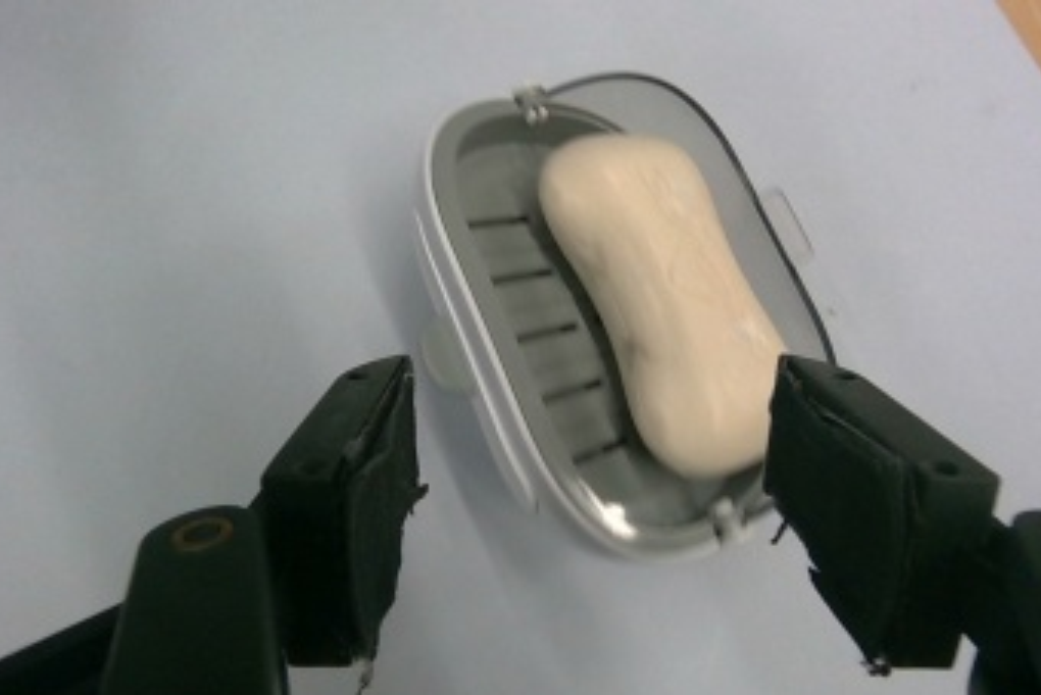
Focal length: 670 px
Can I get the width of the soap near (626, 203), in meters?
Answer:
approximately 0.04 meters
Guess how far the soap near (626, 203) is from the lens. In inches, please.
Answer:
approximately 7 inches
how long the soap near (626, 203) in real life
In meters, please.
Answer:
approximately 0.09 meters
